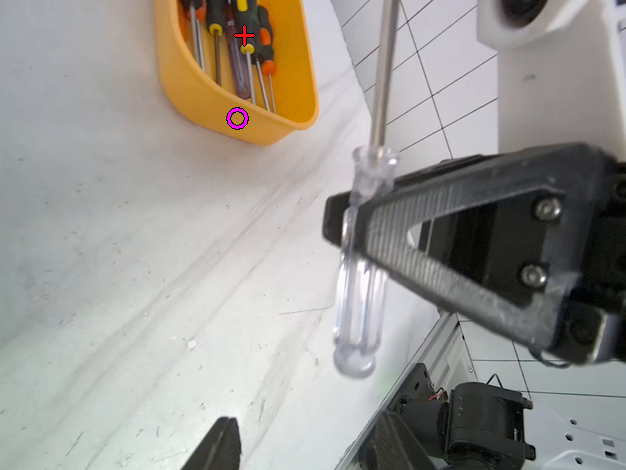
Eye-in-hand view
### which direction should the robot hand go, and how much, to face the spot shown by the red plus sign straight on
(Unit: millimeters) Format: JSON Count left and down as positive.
{"left_mm": 58, "down_mm": -138}

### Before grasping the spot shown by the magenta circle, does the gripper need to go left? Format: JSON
{"value": true}

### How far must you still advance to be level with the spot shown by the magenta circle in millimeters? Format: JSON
{"value_mm": 246}

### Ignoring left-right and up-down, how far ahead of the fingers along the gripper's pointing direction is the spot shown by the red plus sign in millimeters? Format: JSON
{"value_mm": 330}

